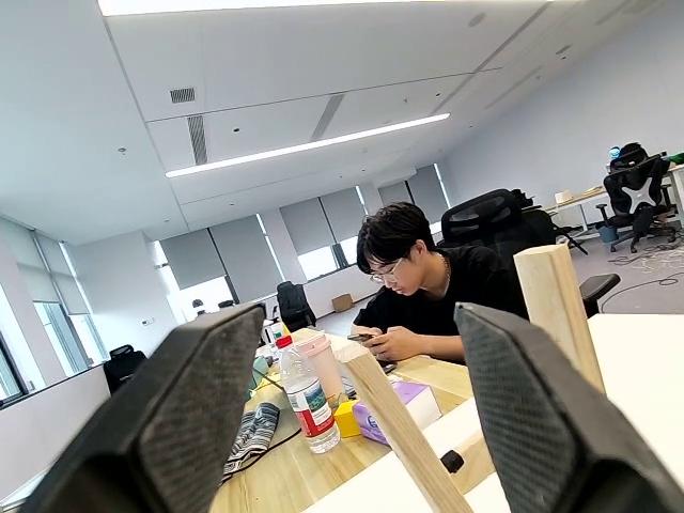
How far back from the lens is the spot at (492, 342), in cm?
7.5
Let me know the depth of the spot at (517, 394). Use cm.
6.5
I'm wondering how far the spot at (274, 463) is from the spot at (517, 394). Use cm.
63.0
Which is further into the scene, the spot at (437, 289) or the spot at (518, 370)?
spot at (437, 289)
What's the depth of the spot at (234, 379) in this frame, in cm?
7.9
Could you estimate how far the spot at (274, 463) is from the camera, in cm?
58.7
